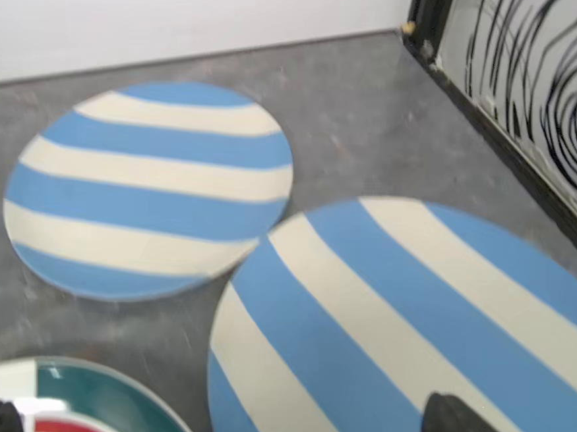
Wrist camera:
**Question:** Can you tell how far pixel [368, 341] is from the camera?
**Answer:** 23.9 centimeters

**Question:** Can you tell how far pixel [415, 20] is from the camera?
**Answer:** 47.9 centimeters

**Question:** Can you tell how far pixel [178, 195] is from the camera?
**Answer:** 29.0 centimeters

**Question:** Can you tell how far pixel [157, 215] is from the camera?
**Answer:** 27.8 centimeters

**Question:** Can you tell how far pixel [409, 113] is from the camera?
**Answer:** 36.8 centimeters

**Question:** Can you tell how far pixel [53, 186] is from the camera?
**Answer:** 29.1 centimeters

